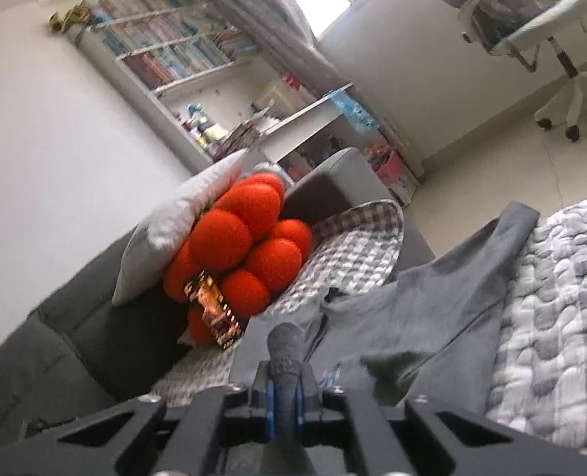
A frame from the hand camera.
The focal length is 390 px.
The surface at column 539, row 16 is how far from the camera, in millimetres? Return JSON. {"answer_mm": 1069}
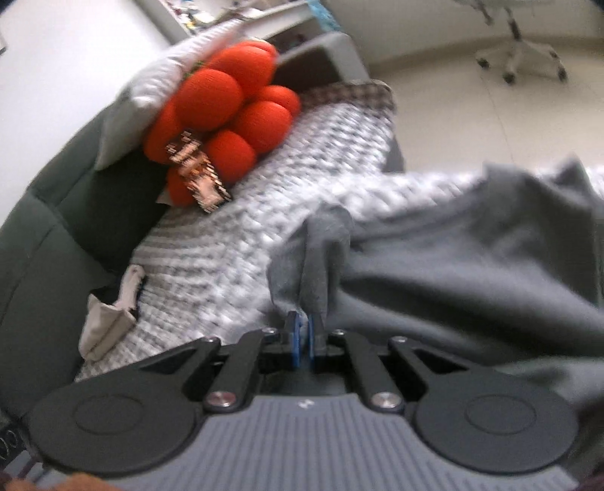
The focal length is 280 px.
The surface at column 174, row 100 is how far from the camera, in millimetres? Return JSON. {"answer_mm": 459}
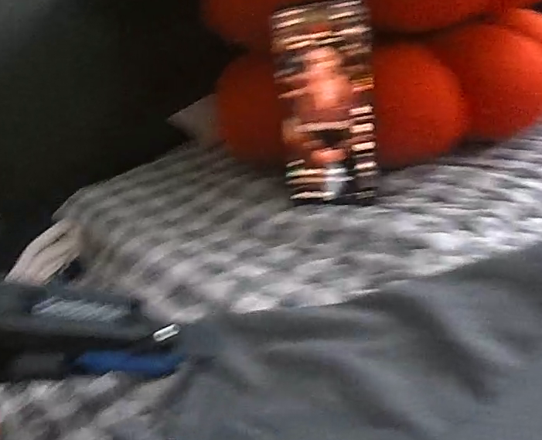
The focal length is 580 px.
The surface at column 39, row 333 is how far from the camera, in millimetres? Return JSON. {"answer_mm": 189}
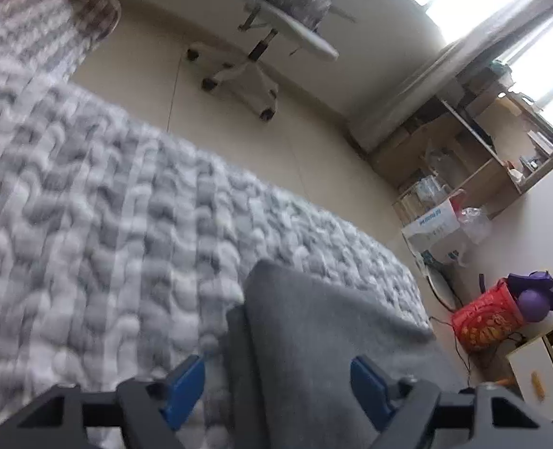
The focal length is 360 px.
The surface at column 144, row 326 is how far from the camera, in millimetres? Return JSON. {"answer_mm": 157}
